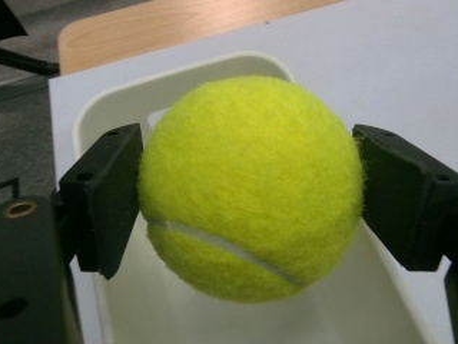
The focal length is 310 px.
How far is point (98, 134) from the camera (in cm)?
14.5
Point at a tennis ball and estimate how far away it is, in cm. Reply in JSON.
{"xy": [249, 181], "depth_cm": 7.8}
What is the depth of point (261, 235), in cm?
7.9
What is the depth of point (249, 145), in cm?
7.9
